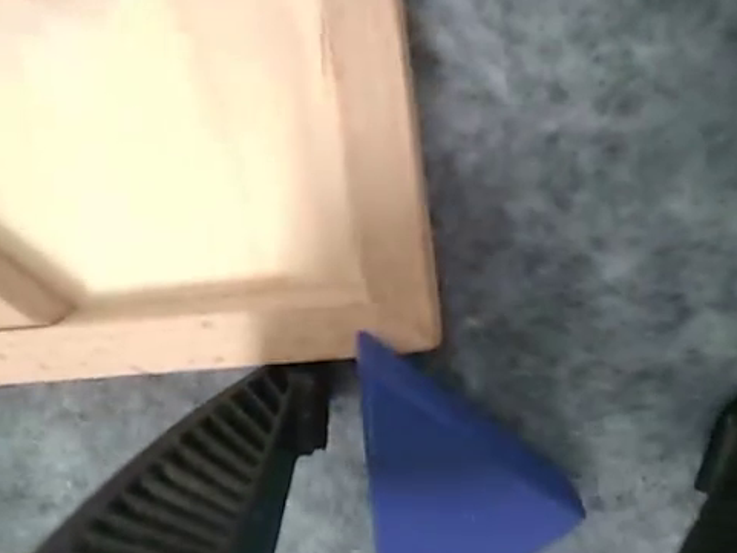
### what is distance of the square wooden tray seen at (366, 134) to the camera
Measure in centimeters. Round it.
11 centimeters

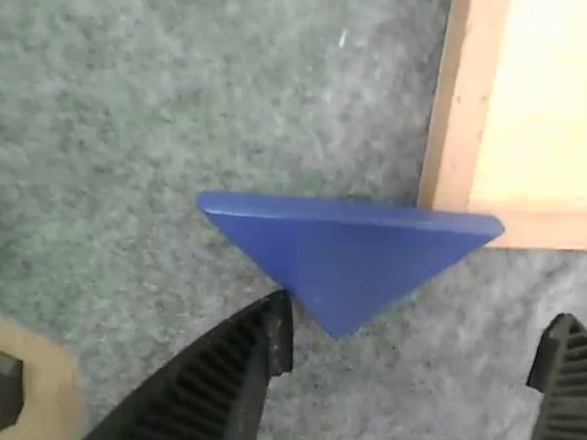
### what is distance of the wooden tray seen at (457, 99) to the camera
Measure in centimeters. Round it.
12 centimeters

